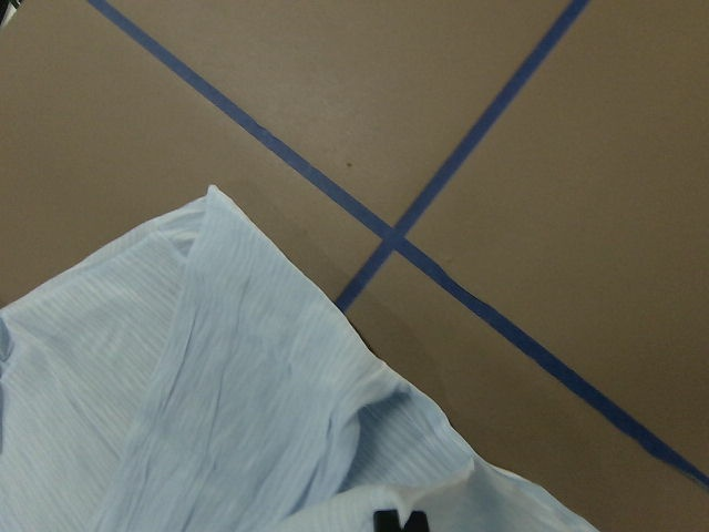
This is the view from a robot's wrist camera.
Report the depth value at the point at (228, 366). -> 13.0 inches.
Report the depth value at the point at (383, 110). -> 14.1 inches.
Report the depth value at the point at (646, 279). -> 11.8 inches.
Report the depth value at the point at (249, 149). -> 14.6 inches.
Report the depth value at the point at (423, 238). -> 13.1 inches.
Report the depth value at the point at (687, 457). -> 10.9 inches.
